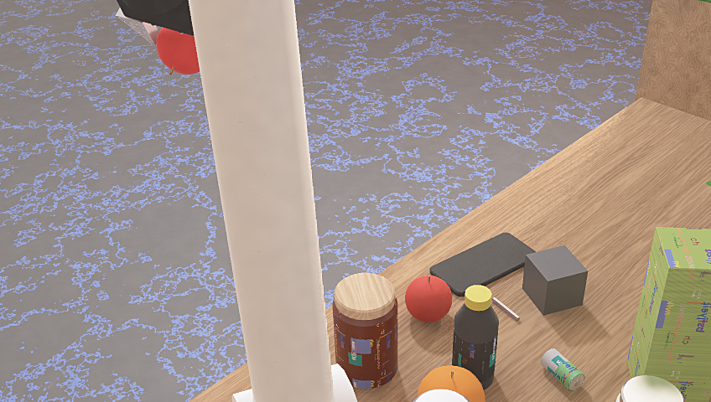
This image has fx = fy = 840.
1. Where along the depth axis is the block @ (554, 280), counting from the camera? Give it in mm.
1084
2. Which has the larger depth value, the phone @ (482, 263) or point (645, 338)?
phone @ (482, 263)
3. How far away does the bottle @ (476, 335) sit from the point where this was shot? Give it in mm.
956
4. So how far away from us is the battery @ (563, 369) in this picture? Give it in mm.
1002
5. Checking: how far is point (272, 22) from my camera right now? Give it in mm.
563
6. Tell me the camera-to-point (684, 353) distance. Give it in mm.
929
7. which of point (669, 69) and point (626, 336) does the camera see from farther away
point (669, 69)
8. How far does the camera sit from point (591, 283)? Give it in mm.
1166
